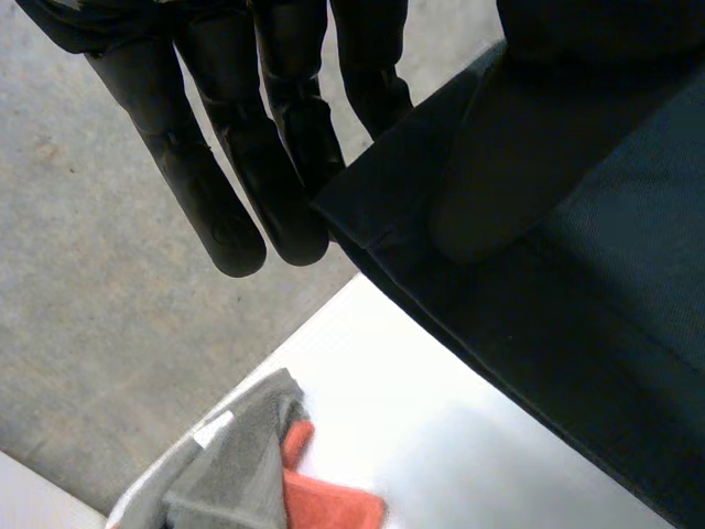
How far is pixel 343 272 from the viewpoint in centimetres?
70.9

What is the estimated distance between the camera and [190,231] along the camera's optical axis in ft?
2.021

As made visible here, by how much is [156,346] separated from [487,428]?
49.3 centimetres

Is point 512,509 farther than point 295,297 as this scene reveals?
No

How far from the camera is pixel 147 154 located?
1.901ft

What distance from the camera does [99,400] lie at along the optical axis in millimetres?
613

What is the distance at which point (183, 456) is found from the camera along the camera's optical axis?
401mm

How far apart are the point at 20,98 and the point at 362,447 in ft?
1.863

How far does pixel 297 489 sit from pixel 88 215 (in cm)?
44.6

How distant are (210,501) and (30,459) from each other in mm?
418

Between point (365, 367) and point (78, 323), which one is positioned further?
point (78, 323)

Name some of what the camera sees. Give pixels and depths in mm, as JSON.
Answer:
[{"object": "rag", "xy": [332, 510], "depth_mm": 339}, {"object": "grey towel", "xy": [237, 468], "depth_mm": 377}]

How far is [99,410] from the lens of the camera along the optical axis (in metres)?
0.616

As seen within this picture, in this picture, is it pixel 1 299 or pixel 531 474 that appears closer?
pixel 531 474

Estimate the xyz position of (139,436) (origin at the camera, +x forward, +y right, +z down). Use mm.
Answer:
(642, -321, 253)

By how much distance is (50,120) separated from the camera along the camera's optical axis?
534 mm

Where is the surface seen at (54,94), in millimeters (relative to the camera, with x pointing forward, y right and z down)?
(531, -371, -216)

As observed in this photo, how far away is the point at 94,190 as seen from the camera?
565 millimetres
